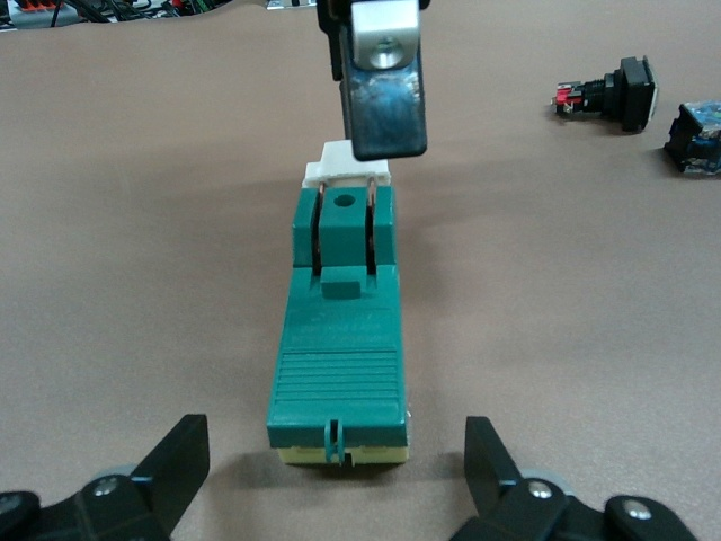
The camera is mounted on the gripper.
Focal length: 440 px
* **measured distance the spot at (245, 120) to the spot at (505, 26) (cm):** 32
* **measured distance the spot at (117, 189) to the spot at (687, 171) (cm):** 36
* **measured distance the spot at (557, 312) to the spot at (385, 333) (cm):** 9
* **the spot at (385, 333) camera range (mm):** 152
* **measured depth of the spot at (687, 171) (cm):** 26
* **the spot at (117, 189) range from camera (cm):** 29
